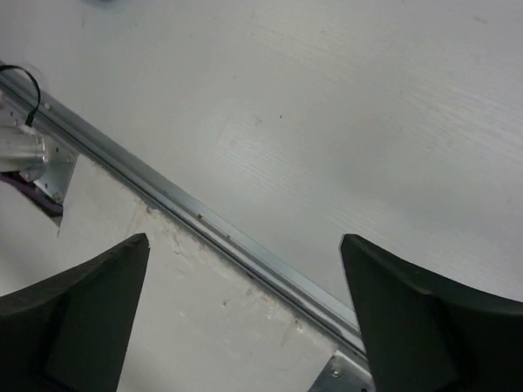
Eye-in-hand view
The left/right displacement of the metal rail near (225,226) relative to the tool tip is 0.023 m to the left.
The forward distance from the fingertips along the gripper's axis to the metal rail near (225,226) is 0.144 m.
